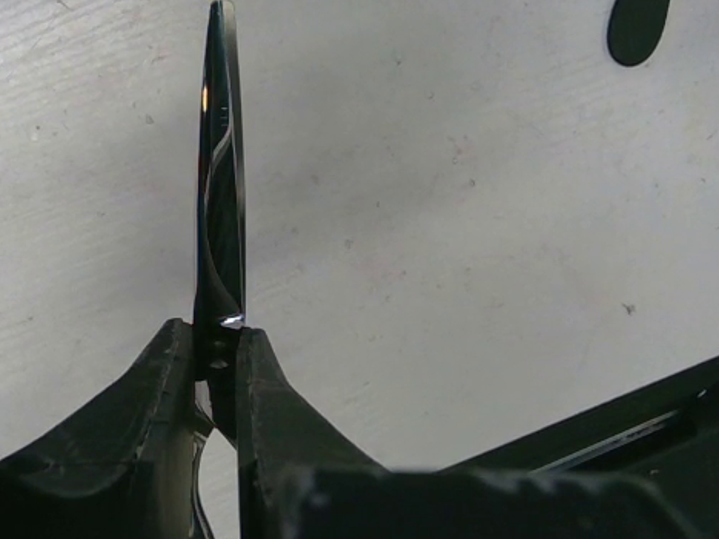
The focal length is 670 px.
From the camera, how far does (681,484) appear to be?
0.327m

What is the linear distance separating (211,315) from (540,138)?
169mm

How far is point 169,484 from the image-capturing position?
0.076m

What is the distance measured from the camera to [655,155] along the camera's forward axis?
0.279 metres

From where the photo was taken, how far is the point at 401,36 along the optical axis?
9.27 inches

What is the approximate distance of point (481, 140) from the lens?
255 mm

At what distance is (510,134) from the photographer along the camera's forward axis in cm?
25.8

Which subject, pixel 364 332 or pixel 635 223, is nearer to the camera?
pixel 364 332

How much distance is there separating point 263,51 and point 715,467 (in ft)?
0.897

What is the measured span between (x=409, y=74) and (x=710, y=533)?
0.848 feet

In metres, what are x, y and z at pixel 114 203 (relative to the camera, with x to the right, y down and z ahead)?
(-0.084, -0.023, 0.218)

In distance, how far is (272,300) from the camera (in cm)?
24.5

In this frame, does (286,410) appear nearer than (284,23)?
Yes

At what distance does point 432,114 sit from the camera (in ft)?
0.808

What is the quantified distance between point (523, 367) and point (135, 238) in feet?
0.537

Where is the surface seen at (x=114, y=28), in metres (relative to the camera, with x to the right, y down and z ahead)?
(-0.079, -0.078, 0.205)

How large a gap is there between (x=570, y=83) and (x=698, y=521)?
0.699 feet

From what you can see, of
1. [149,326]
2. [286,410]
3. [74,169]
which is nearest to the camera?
[286,410]

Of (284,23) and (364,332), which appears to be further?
(364,332)

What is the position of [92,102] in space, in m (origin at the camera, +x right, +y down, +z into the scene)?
(-0.088, -0.056, 0.208)

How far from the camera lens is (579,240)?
278 mm

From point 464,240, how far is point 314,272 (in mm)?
59

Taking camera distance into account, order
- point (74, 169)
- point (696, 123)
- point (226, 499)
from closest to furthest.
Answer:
point (226, 499)
point (74, 169)
point (696, 123)
